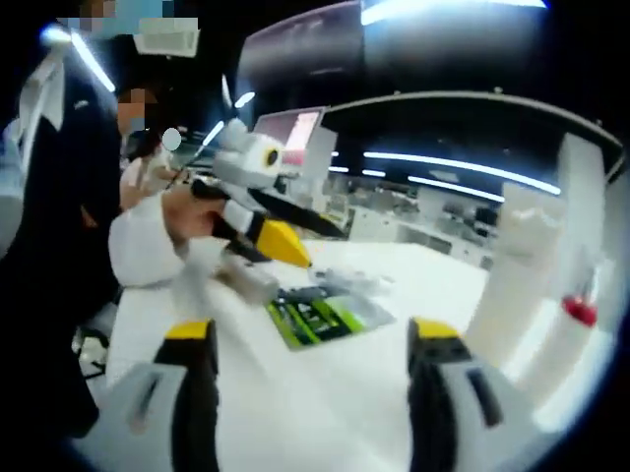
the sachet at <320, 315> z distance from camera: 24 centimeters
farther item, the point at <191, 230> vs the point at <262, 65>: The point at <262, 65>
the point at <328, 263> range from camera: 45 centimeters
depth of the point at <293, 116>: 67 centimeters
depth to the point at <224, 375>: 12 centimeters
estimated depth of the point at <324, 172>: 489 centimeters
